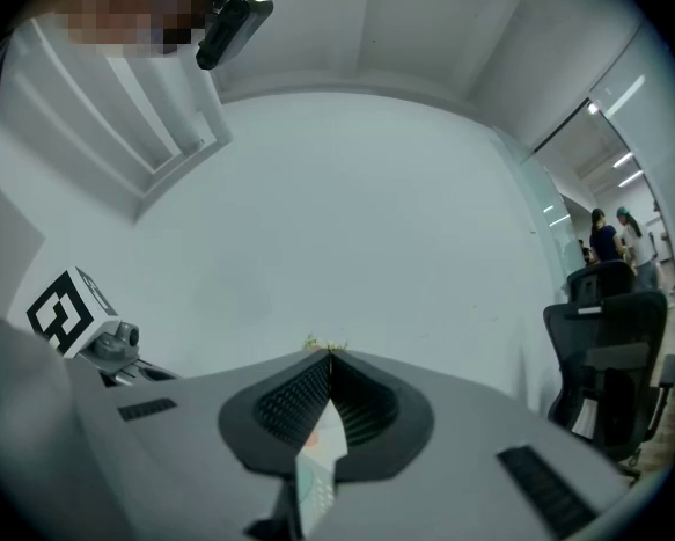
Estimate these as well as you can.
<question>Which sits further from the lens, the spot at pixel (x=213, y=366) or the spot at pixel (x=200, y=211)?</question>
<answer>The spot at pixel (x=200, y=211)</answer>
<question>What depth would a depth sensor at the camera report for the spot at pixel (x=335, y=250)? A rough figure will do.</question>
<answer>56cm</answer>
<question>Estimate the true distance between the spot at pixel (x=293, y=295) and the spot at pixel (x=299, y=279). A rough figure will do.</question>
<answer>5cm</answer>
<question>What distance separates the spot at pixel (x=397, y=315) from the camera? A rough figure will do.</question>
<answer>54cm</answer>
<question>What is the true 3D distance from the spot at pixel (x=335, y=250) to the spot at pixel (x=213, y=366)? A rough figure will do.</question>
<answer>55cm</answer>
<question>Report the depth value at the spot at pixel (x=299, y=279). A rough figure will do.</question>
<answer>53cm</answer>
<question>distance camera the spot at pixel (x=293, y=295)
A rough figure will do.</question>
<answer>52cm</answer>
